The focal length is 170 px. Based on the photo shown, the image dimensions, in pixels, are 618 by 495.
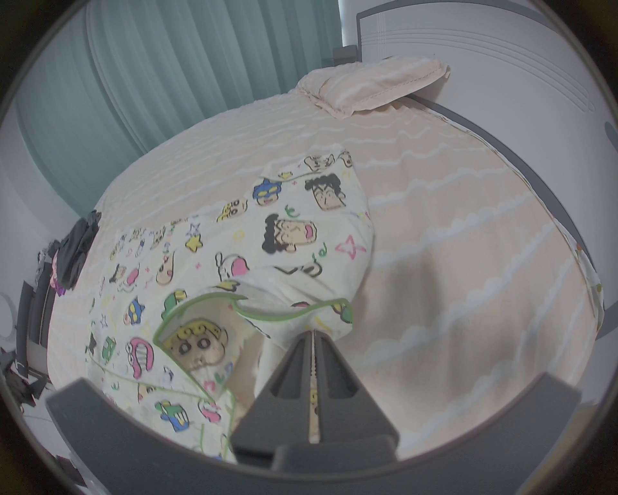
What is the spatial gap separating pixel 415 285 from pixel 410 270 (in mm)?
15

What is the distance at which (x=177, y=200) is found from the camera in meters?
0.28

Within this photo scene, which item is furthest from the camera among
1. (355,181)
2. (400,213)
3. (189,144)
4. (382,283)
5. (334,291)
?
(189,144)

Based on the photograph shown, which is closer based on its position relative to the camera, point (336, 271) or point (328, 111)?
point (336, 271)

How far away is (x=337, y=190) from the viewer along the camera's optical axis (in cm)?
19.4

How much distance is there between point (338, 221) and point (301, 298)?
90mm

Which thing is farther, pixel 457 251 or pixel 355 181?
pixel 355 181

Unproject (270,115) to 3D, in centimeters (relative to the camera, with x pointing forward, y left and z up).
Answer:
(47.3, 13.2, 45.7)

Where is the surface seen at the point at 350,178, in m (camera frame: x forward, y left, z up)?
(0.201, -0.054, 0.090)

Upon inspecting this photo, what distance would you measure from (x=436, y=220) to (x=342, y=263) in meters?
0.13

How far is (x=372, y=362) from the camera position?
108 mm

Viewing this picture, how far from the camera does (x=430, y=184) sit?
0.20 meters

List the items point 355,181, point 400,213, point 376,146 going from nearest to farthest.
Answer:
point 400,213 → point 355,181 → point 376,146

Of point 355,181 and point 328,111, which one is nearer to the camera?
point 355,181

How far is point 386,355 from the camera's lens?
10.9 cm

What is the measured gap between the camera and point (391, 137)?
278 mm

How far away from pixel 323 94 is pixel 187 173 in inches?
18.68

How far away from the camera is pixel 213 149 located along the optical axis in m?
0.39

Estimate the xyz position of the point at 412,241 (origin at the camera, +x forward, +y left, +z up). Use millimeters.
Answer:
(158, -110, 7)

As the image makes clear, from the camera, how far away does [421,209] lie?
0.18 metres

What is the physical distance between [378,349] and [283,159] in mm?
305

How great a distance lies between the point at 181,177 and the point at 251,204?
0.31 meters

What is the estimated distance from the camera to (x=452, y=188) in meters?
0.18
